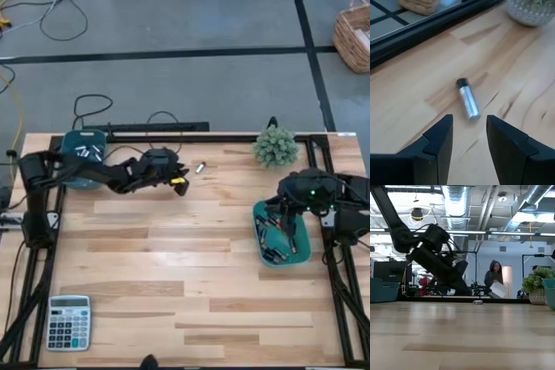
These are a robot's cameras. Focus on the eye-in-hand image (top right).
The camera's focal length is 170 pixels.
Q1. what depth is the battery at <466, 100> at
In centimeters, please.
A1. 17.2 cm

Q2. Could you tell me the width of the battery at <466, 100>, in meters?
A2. 0.013 m

